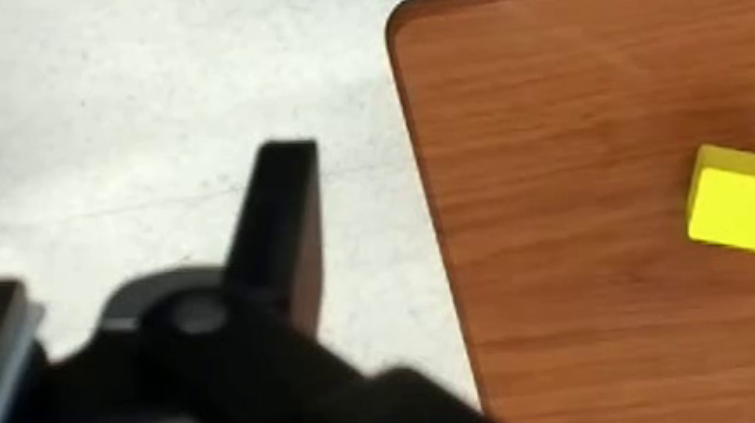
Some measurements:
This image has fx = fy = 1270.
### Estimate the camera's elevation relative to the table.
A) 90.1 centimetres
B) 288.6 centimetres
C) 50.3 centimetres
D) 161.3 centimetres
C

